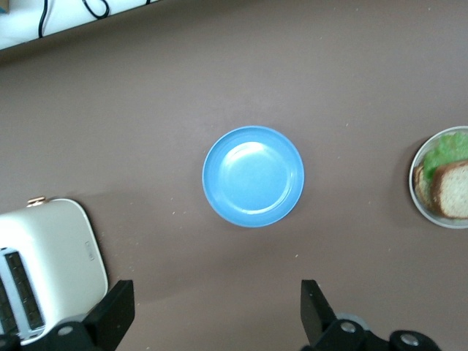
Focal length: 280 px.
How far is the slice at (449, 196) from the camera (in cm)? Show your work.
True size ≈ 9.8 cm
Edge pixels: (449, 164), (449, 217)
Apparent size = 217 − 164 = 53 px
Depth = focal length × true size ÷ apparent size = 280 × 9.8 ÷ 53 = 51.8 cm
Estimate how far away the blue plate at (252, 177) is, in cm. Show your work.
True size ≈ 19.9 cm
Edge pixels: (253, 126), (253, 227)
Apparent size = 227 − 126 = 101 px
Depth = focal length × true size ÷ apparent size = 280 × 19.9 ÷ 101 = 55.2 cm
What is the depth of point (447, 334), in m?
0.59
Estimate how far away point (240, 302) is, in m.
0.60
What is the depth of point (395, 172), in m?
0.57
